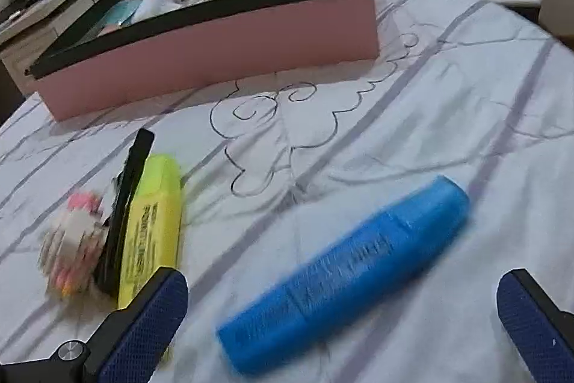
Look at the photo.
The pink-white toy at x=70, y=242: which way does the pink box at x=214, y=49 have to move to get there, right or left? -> left
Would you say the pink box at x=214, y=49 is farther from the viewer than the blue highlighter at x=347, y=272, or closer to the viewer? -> farther
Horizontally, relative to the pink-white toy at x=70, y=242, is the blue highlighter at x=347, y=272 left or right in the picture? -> right
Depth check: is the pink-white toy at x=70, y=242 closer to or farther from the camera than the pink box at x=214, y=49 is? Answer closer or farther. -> closer
